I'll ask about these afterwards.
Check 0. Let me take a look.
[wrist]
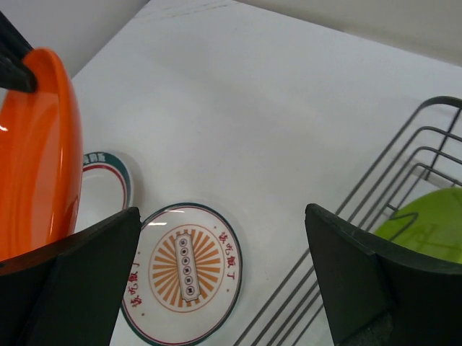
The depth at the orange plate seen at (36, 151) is 6.6 inches.
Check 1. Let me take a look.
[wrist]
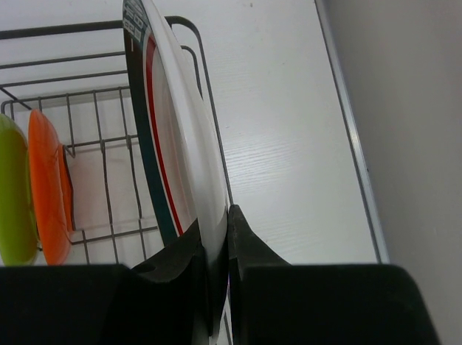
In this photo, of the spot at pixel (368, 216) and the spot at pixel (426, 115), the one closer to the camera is the spot at pixel (426, 115).
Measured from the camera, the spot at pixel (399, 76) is 14.4 inches away.
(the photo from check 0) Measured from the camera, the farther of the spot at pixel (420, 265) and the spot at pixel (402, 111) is the spot at pixel (402, 111).
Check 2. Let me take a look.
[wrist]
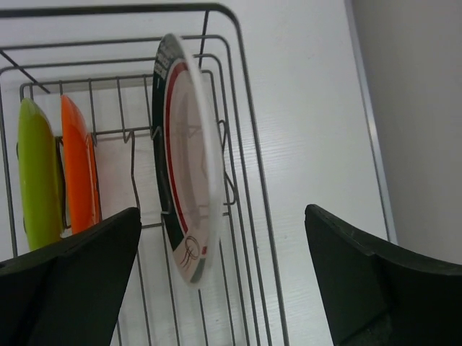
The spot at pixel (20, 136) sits 7.6 inches from the camera.
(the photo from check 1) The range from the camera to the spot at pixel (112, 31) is 14.8 inches.
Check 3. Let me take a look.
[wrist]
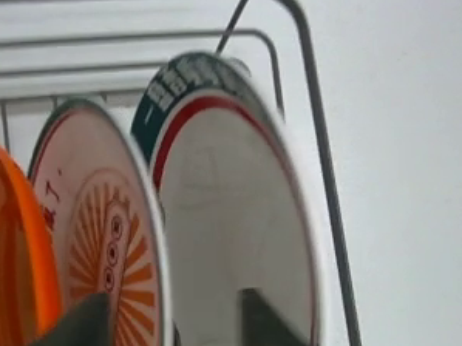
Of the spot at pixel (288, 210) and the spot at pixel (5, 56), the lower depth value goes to the spot at pixel (288, 210).
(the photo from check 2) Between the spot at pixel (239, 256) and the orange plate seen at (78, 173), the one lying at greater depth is the spot at pixel (239, 256).
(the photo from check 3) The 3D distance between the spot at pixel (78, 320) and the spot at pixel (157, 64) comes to 11.3 inches.
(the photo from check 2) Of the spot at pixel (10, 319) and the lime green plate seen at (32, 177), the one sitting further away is the lime green plate seen at (32, 177).
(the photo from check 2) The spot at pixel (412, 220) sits 15.4 inches from the camera.
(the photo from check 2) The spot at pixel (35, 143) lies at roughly 7.8 inches from the camera.
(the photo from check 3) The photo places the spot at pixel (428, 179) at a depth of 17.5 inches.
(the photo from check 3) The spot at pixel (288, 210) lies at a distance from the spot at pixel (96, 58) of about 8.8 inches.
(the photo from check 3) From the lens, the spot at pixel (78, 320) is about 5.5 inches away.
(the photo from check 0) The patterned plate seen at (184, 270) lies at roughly 14.6 inches from the camera.
